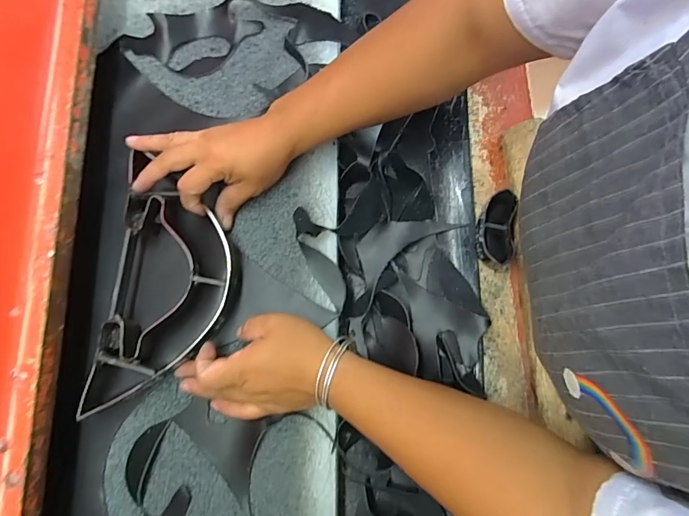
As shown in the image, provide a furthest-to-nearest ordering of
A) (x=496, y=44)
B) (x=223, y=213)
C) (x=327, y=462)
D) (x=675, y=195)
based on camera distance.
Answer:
1. (x=223, y=213)
2. (x=327, y=462)
3. (x=496, y=44)
4. (x=675, y=195)

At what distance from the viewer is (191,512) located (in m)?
0.38

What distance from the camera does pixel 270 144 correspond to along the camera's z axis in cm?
39.1

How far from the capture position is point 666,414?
18.7cm

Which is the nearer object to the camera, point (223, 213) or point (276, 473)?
point (276, 473)

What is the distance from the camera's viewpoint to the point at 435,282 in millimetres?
437

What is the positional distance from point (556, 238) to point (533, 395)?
21.0cm

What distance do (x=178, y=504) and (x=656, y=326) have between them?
1.327 ft

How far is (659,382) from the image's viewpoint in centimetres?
18.6

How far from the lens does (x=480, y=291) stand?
42.9 centimetres

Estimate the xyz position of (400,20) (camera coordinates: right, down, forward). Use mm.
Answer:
(48, -204, 355)

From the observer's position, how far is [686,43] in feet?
0.60

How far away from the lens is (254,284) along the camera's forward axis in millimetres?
424

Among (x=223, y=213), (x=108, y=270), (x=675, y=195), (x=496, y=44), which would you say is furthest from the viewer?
(x=108, y=270)

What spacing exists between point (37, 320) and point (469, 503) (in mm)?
375

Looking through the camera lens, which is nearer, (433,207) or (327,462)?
(327,462)

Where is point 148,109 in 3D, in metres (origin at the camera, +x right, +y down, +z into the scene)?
(-0.220, -0.167, 0.465)

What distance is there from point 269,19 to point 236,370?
1.303ft

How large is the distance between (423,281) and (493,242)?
8.1 centimetres

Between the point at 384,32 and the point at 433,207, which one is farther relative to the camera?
the point at 433,207

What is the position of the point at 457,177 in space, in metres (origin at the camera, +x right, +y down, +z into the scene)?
(0.122, -0.087, 0.448)

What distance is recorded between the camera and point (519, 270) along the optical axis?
1.352 ft

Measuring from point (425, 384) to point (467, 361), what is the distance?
0.273 ft
